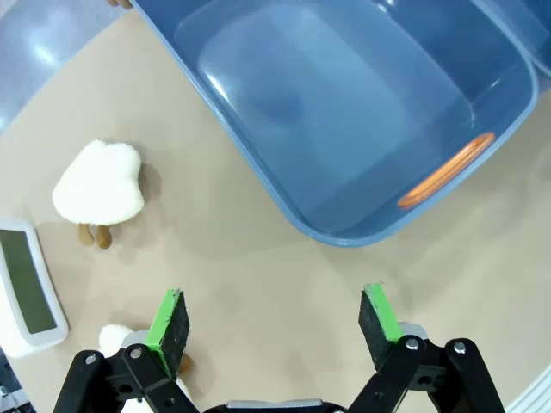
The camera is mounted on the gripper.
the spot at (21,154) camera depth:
298 mm
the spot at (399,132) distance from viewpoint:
245 mm
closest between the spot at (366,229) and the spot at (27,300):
The spot at (366,229)
